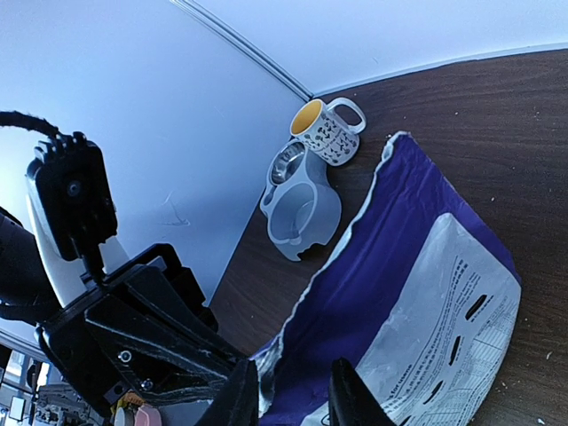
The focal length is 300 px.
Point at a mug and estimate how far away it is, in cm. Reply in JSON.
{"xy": [318, 126], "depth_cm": 52.8}
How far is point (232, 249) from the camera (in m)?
0.84
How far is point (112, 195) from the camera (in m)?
0.65
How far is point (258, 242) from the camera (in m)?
0.71
